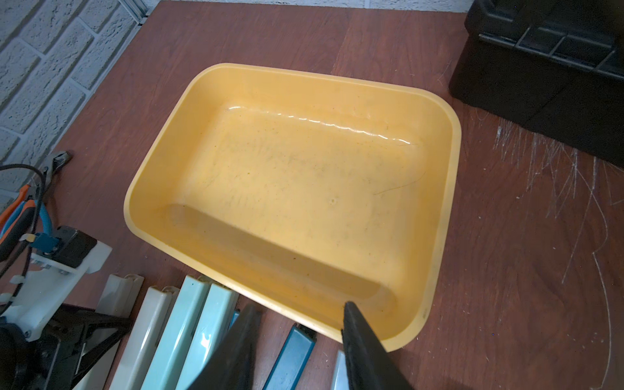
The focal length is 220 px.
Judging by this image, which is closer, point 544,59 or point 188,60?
point 544,59

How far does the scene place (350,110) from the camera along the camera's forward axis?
29.7cm

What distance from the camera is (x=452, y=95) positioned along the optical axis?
0.303 m

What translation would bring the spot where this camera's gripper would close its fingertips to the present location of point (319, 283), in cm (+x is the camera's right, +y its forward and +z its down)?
(1.9, 16.2, 5.0)

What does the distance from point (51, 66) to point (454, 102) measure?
0.796 m

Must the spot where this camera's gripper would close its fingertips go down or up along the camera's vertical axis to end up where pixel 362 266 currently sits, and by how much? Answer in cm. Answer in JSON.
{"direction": "down", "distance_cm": 3.0}

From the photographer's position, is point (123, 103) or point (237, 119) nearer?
point (237, 119)

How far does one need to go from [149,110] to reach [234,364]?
483 mm

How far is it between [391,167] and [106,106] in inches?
21.93

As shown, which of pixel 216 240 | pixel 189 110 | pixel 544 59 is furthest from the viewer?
pixel 189 110

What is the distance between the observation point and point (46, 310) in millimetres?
184

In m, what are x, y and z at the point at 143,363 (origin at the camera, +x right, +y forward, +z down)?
(-0.174, 0.238, 0.174)

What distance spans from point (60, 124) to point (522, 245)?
869mm

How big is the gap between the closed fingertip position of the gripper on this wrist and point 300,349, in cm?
15.3

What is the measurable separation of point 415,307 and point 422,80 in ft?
0.978

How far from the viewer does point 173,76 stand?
437 millimetres

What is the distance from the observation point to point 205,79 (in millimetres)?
330

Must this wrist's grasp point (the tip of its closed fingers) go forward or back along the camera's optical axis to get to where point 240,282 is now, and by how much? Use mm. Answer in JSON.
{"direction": "forward", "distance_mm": 119}

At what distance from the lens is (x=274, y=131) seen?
33.9 cm

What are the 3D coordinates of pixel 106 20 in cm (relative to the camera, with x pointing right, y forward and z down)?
(-48.6, 53.9, -39.7)

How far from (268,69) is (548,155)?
362mm

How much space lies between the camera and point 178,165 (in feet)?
1.072

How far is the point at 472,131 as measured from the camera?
28.6 cm

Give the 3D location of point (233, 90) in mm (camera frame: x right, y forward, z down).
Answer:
(-112, 352, -153)

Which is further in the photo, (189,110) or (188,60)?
(188,60)

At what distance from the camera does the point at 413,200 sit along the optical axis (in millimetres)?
265

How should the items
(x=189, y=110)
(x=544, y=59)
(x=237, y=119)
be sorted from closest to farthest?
(x=544, y=59)
(x=189, y=110)
(x=237, y=119)
